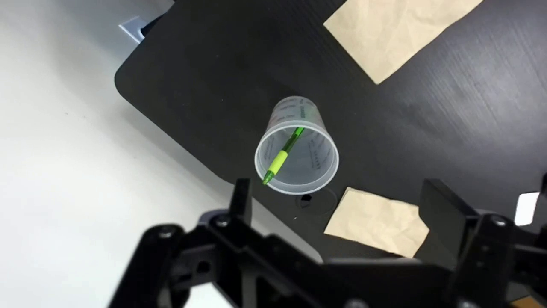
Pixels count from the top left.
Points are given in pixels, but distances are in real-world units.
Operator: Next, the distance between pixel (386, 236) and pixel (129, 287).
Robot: Looks like 52.5 cm.
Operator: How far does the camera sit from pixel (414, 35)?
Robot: Its depth is about 37.0 cm.
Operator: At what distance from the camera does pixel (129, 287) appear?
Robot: The camera is 8.4 cm from pixel (129, 287).
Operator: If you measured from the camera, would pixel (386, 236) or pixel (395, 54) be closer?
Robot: Pixel (395, 54) is nearer.
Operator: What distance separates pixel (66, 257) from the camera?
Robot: Its depth is about 42.0 cm.
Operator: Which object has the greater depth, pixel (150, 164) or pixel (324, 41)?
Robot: Pixel (150, 164) lies farther out.
